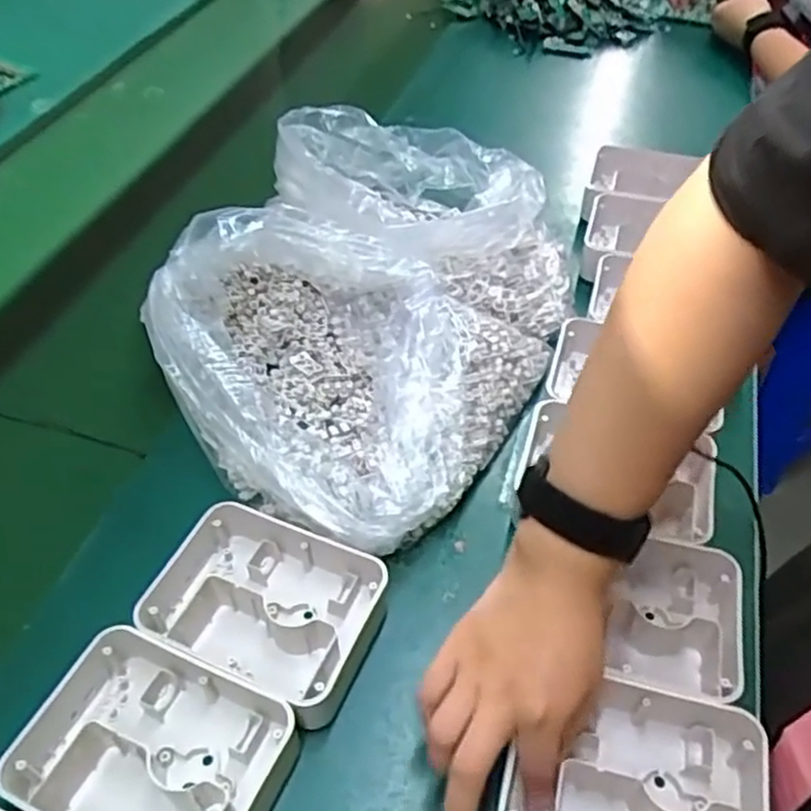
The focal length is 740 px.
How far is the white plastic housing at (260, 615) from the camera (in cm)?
45.4
